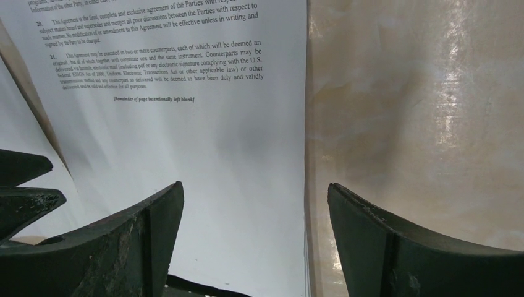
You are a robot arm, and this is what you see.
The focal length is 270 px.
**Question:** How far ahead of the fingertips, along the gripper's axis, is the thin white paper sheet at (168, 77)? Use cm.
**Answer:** 6.1

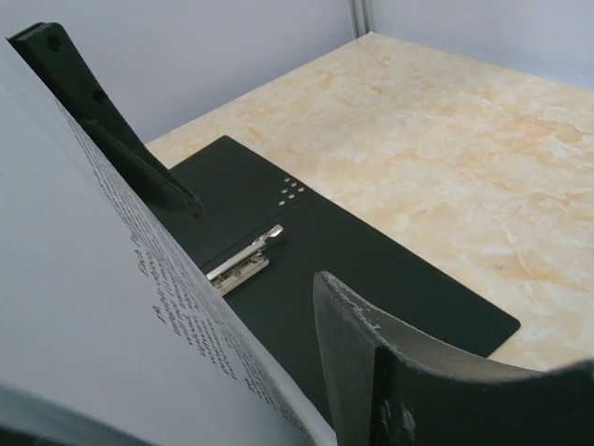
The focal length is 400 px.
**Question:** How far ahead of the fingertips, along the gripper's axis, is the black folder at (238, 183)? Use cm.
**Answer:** 31.8

